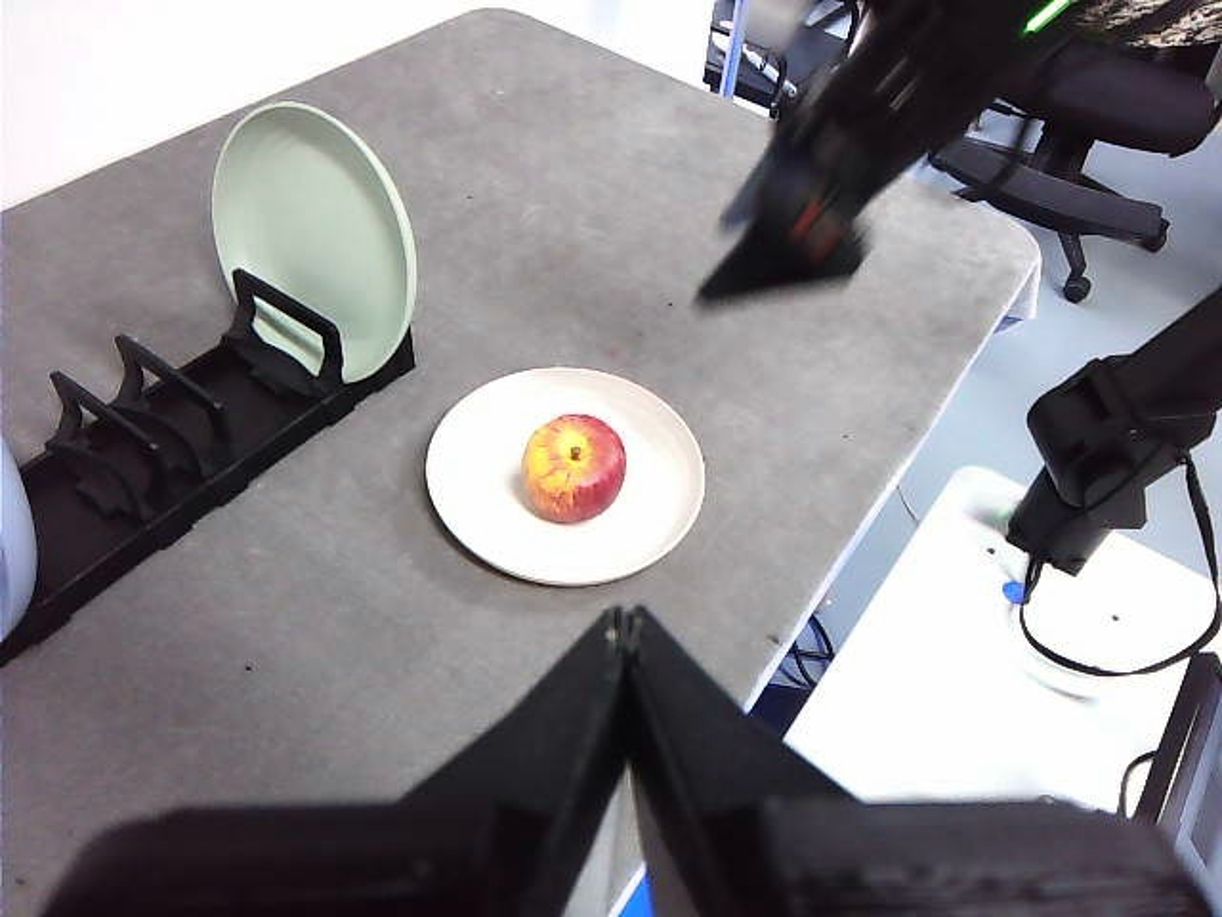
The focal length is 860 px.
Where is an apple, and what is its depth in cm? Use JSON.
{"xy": [573, 469], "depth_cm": 58.3}
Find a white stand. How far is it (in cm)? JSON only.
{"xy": [1032, 633], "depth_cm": 59.7}
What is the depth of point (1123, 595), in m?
0.622
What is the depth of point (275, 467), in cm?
62.6
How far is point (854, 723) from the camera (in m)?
0.546
